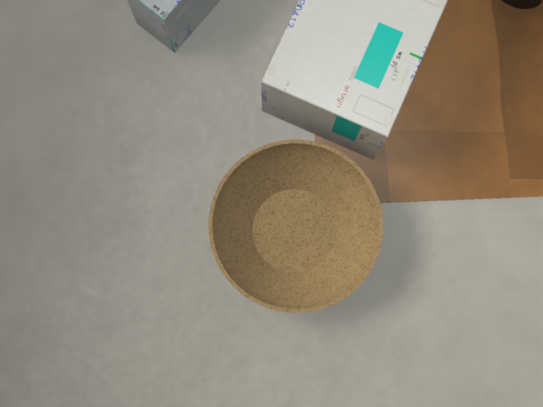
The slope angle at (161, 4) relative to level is 0 degrees.
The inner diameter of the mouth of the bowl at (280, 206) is 14.6 centimetres.
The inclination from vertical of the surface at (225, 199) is 35 degrees.
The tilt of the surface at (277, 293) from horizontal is 49 degrees.
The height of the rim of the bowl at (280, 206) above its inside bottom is 4.1 centimetres.
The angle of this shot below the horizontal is 81 degrees.
